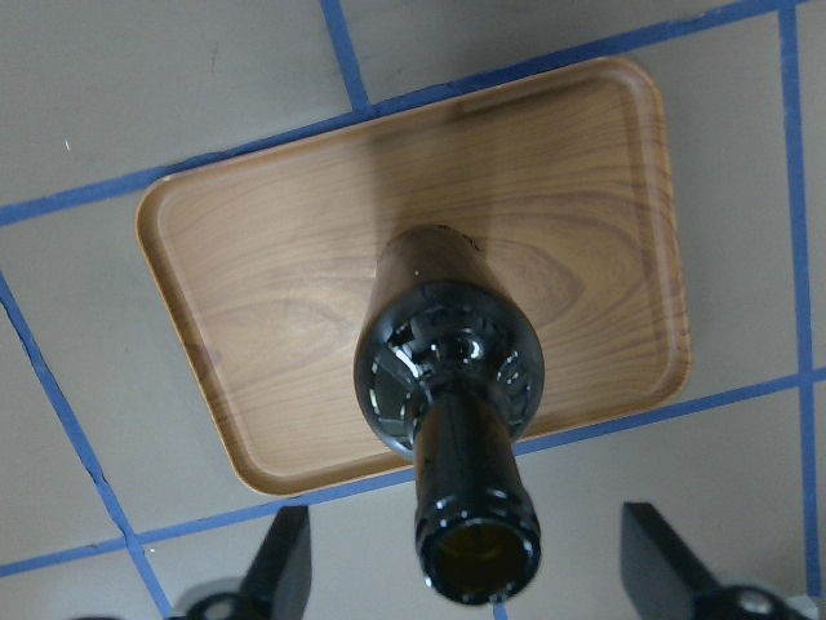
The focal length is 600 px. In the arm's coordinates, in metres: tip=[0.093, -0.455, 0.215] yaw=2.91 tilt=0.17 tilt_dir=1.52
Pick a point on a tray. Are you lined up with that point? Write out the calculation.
Tray: at (546, 167)
Spot straight below the gripper: (462, 527)
Offset right in the image ~ 0.071 m
Offset up in the image ~ 0.083 m
Image right, in the arm's axes = (cos(yaw), sin(yaw)) = (cos(2.91), sin(2.91)) = (-0.973, 0.230)
Image up, in the arm's axes = (-sin(yaw), cos(yaw)) = (-0.230, -0.973)
Move = offset right * image right + offset up * image up = 0.071 * (-0.973, 0.230) + 0.083 * (-0.230, -0.973) = (-0.088, -0.064) m
Goal = tip + move = (0.093, -0.455) + (-0.088, -0.064) = (0.005, -0.519) m
Distance to move = sqrt((-0.088)**2 + (-0.064)**2) = 0.109 m
Lined up (within 0.02 m)? 0.109 >= 0.02, so no
